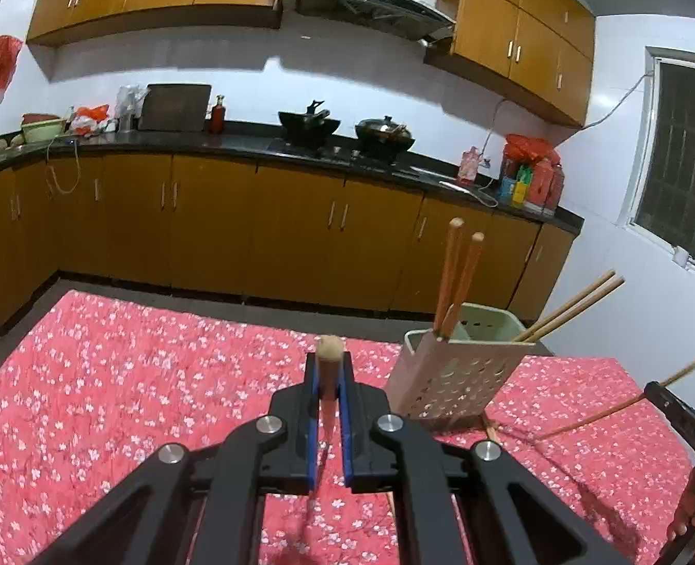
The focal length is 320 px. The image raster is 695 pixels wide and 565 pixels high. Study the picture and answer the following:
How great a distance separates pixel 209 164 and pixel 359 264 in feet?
2.714

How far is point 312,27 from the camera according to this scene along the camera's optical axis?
4.541 ft

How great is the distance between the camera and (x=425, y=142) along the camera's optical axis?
5.985 feet

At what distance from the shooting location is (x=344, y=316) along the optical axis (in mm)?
1670

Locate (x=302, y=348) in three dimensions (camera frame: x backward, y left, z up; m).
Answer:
(-0.419, 0.060, -0.089)

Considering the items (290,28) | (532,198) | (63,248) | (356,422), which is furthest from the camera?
(532,198)

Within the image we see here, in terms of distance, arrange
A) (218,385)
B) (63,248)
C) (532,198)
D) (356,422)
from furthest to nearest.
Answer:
(532,198) → (63,248) → (218,385) → (356,422)

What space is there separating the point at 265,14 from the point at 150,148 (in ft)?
2.929

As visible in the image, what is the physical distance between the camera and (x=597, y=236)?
1.496 metres

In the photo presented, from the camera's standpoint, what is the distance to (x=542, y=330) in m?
0.282

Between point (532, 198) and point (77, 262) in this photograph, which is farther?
point (532, 198)

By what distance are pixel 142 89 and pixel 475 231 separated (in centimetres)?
203.5

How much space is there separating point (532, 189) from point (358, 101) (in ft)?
3.964

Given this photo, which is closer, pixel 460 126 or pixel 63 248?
pixel 63 248

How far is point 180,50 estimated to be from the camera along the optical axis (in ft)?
4.254

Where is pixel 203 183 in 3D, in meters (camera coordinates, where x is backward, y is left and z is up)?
(-1.203, 0.607, 0.423)

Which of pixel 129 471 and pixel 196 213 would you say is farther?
pixel 196 213

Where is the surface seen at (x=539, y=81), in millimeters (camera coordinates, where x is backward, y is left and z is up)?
(-1355, -1169, 1194)

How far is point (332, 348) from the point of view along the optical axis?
0.307 ft

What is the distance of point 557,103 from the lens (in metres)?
1.429

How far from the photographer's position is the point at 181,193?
1202mm

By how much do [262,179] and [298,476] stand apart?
1321mm

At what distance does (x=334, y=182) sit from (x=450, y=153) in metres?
1.014
